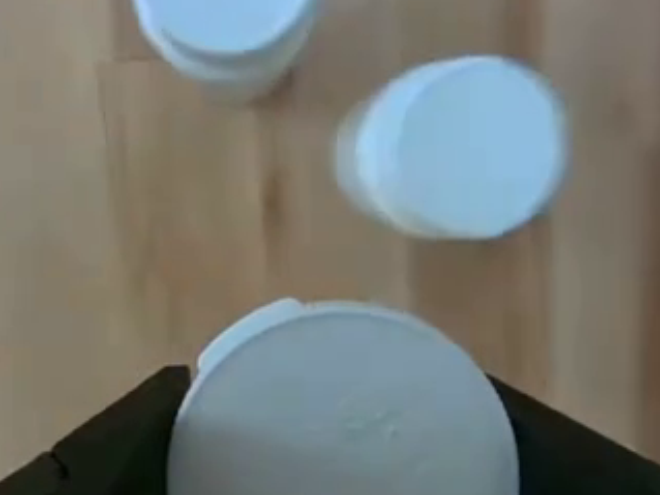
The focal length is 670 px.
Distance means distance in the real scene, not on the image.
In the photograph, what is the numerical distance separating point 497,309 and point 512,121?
0.296 feet

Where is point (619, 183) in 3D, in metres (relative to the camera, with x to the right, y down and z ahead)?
(0.088, -0.019, 0.213)

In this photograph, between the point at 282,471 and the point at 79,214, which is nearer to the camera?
the point at 282,471

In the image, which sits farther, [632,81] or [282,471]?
[632,81]

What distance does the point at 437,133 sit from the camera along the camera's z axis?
0.135 meters

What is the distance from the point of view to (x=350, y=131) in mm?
199

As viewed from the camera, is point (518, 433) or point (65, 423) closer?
point (518, 433)

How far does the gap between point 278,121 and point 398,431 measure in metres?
0.133

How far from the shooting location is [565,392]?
0.717 feet

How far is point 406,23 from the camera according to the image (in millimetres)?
201

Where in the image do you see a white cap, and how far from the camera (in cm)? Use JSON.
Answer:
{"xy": [346, 473], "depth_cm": 8.2}

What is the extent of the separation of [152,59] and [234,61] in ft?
0.233

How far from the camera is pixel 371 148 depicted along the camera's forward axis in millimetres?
152

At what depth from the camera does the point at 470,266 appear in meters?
0.210

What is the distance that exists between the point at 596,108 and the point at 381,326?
0.154 metres

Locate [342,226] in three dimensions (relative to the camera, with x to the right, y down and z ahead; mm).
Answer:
(3, -6, 205)

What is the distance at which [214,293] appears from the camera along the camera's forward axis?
0.202m

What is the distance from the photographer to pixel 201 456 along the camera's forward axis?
0.082 m
